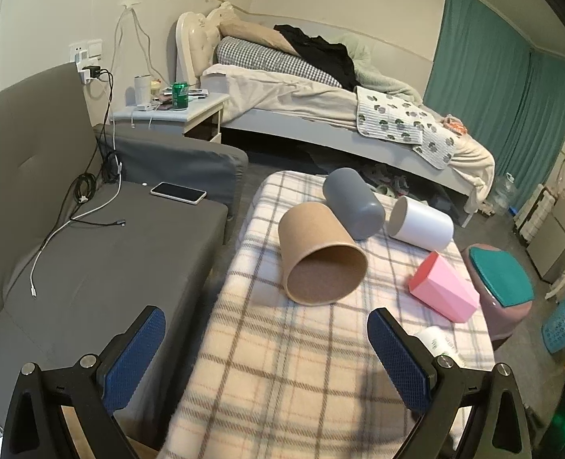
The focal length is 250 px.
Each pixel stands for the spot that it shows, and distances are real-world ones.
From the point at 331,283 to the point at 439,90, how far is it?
3.175 m

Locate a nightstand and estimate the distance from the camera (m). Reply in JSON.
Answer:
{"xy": [178, 113], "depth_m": 0.809}

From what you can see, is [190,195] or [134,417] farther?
[190,195]

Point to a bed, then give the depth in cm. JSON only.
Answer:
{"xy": [315, 97], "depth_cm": 120.5}

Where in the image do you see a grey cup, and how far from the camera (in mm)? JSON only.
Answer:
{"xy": [353, 201], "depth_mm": 339}

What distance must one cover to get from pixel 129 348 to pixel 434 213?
1.365 ft

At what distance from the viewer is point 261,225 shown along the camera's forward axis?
349 millimetres

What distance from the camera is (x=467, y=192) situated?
4.368 feet

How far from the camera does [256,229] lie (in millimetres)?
341

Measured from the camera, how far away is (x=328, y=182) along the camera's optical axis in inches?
15.25

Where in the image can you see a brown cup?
(321, 255)

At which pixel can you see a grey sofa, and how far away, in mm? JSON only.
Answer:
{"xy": [74, 253], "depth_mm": 454}

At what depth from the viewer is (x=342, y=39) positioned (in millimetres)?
1459

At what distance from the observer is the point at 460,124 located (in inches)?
53.61

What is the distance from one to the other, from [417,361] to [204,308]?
1.933 feet

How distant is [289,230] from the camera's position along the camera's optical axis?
0.259m

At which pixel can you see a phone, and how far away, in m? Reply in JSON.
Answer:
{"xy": [178, 193], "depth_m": 0.686}

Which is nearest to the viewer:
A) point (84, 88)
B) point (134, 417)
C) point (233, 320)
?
point (233, 320)

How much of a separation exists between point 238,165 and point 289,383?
58.5 centimetres

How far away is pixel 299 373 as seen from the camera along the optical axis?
202mm

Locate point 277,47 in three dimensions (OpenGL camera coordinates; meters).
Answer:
(-0.006, 1.157, -1.264)

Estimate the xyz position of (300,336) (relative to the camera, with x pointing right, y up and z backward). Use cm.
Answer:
(2.0, -10.8, -23.3)

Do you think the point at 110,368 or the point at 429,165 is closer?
the point at 110,368
